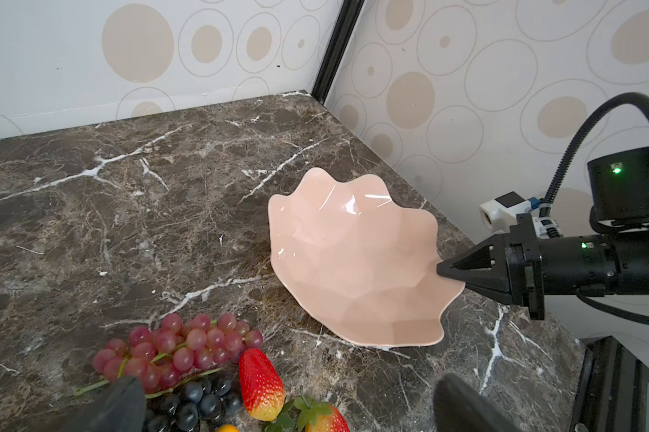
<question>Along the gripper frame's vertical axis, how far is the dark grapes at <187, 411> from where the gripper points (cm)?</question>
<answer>It's 15.0 centimeters down in the gripper's frame.</answer>
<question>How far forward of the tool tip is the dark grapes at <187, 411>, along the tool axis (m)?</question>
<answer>About 0.093 meters along the axis.</answer>
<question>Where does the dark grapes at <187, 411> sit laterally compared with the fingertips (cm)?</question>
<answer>Roughly 7.9 centimeters to the left.</answer>
